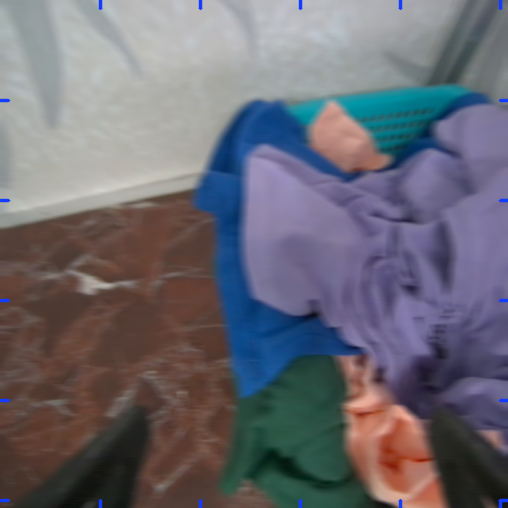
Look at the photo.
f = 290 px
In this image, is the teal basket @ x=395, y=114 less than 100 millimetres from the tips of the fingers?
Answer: nope
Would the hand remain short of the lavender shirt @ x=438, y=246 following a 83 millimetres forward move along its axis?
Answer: yep
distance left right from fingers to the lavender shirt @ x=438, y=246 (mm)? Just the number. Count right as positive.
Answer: 129
